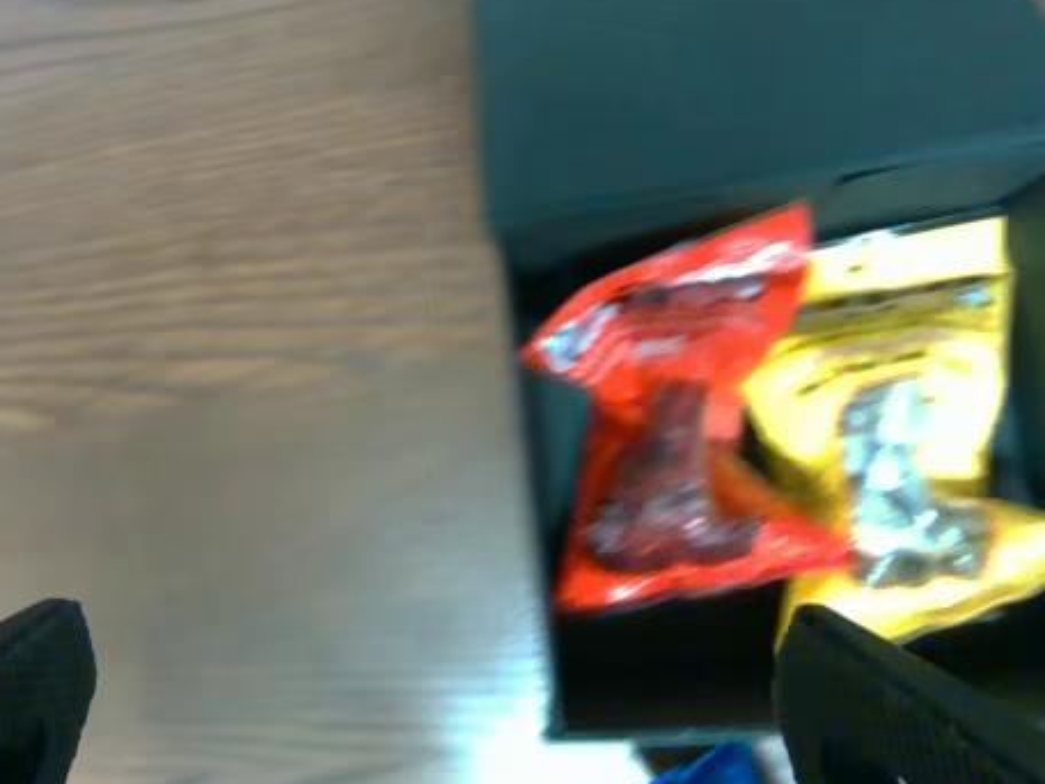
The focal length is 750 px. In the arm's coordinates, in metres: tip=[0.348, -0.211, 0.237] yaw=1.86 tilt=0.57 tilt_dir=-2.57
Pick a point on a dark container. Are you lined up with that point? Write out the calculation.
Dark container: pixel (725, 90)
Going straight down, the gripper lands at: (521, 501)
Offset right in the image: about 0.078 m
Offset up in the image: about 0.154 m
Image right, in the arm's axes = (cos(yaw), sin(yaw)) = (cos(1.86), sin(1.86)) = (-0.285, 0.958)
Image up, in the arm's axes = (-sin(yaw), cos(yaw)) = (-0.958, -0.285)
Move = offset right * image right + offset up * image up = 0.078 * (-0.285, 0.958) + 0.154 * (-0.958, -0.285) = (-0.170, 0.031) m
New position = tip + move = (0.348, -0.211) + (-0.170, 0.031) = (0.178, -0.180) m
Distance to move = sqrt((-0.170)^2 + 0.031^2) = 0.173 m
Lined up (within 0.02 m)? 0.173 >= 0.02, so no
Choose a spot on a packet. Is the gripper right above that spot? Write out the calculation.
Packet: pixel (876, 388)
Going straight down, the gripper lands at: (521, 501)
Offset right in the image: about 0.130 m
Offset up in the image: about 0.046 m
Image right, in the arm's axes = (cos(yaw), sin(yaw)) = (cos(1.86), sin(1.86)) = (-0.285, 0.958)
Image up, in the arm's axes = (-sin(yaw), cos(yaw)) = (-0.958, -0.285)
Move = offset right * image right + offset up * image up = 0.130 * (-0.285, 0.958) + 0.046 * (-0.958, -0.285) = (-0.081, 0.111) m
New position = tip + move = (0.348, -0.211) + (-0.081, 0.111) = (0.267, -0.100) m
Distance to move = sqrt((-0.081)^2 + 0.111^2) = 0.137 m
Lined up (within 0.02 m)? 0.137 >= 0.02, so no
